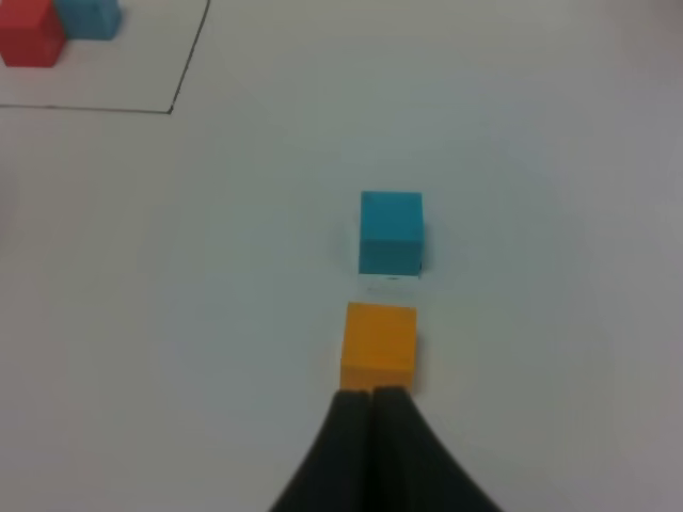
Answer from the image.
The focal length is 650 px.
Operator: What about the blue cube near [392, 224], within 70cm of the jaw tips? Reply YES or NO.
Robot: YES.
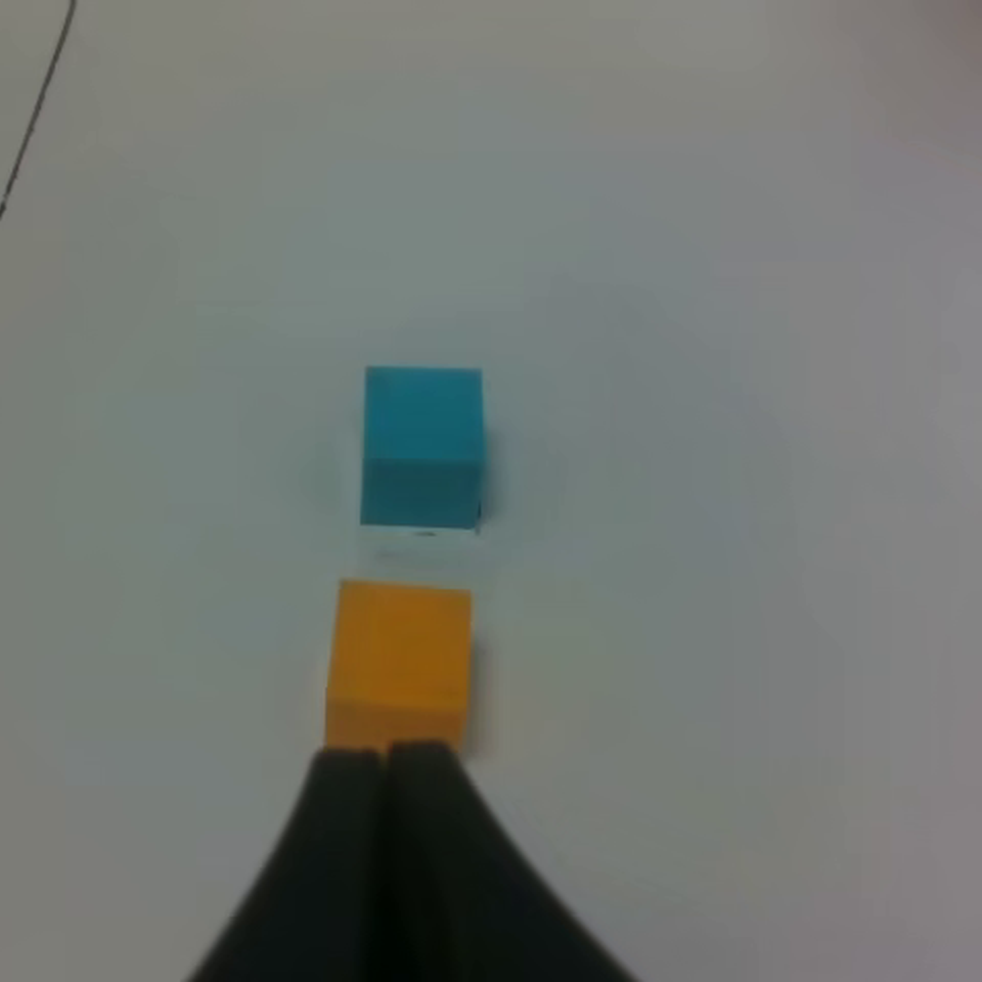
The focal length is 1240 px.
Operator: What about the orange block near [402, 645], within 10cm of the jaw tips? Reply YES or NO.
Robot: NO.
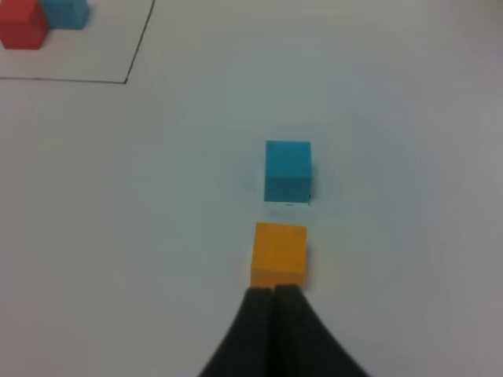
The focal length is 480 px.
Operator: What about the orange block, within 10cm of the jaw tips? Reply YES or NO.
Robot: NO.
